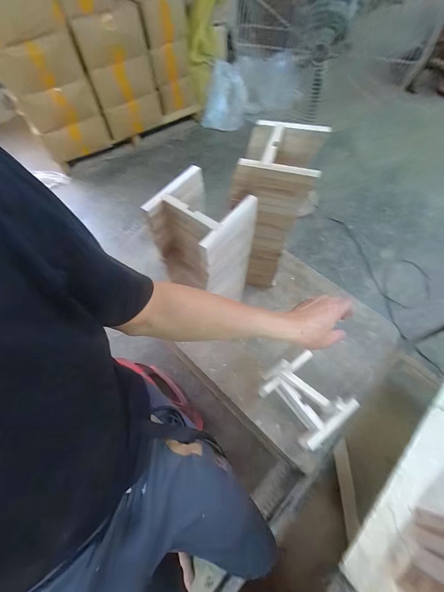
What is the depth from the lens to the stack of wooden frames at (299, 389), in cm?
61.7
